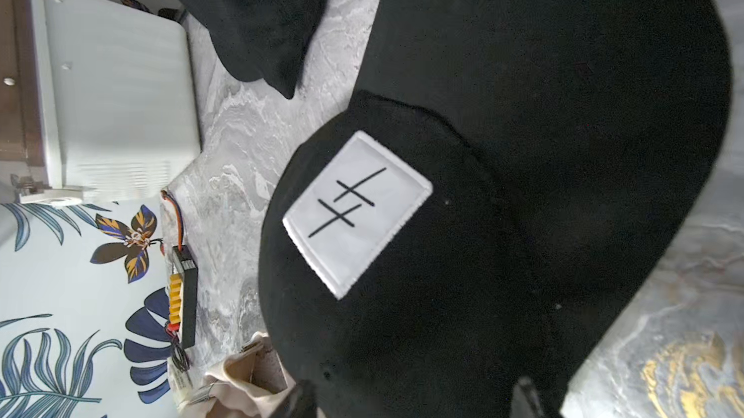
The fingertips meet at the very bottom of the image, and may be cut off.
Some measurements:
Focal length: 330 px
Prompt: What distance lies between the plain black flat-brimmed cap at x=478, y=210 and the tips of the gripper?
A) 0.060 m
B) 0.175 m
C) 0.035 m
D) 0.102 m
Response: A)

